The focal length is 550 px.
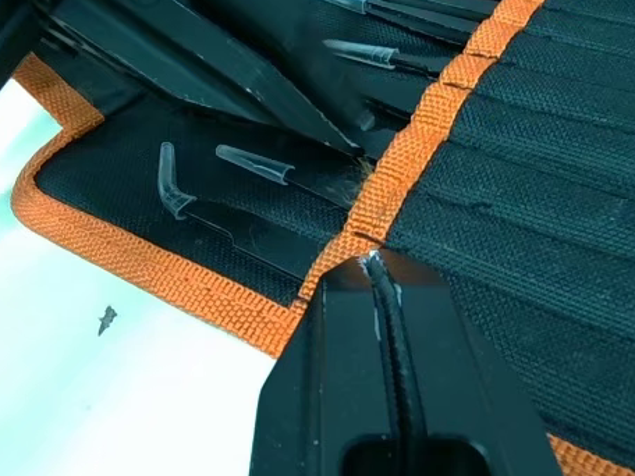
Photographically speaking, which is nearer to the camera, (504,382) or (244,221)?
(504,382)

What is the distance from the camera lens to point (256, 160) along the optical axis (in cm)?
12.9

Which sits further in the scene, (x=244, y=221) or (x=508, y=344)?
(x=244, y=221)

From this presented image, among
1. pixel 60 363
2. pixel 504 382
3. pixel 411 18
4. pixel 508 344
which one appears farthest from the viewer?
pixel 411 18

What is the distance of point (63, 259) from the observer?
12.8cm

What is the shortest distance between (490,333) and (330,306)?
0.03 m

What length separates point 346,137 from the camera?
0.12 metres

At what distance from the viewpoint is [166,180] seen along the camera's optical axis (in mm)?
132

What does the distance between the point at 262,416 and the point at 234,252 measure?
5.9cm

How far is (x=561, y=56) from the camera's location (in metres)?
0.13

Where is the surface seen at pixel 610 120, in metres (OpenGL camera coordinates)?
(0.062, 0.025, -0.114)

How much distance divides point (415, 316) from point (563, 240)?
47 mm

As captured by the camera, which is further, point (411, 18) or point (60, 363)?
point (411, 18)

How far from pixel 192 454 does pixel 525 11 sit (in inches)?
5.22

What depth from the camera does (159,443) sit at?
101mm

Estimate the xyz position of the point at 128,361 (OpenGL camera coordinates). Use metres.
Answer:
(-0.038, -0.025, -0.111)

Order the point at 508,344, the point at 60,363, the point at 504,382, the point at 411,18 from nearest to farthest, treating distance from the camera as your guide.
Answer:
the point at 504,382, the point at 508,344, the point at 60,363, the point at 411,18

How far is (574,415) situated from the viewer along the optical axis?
84 mm

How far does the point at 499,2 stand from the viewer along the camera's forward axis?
14.7 cm

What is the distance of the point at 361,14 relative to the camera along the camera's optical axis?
15.7 centimetres

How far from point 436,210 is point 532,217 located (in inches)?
0.73

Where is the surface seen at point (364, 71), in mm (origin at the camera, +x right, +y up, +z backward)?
(12, 43, -142)

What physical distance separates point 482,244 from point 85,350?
8.4 cm
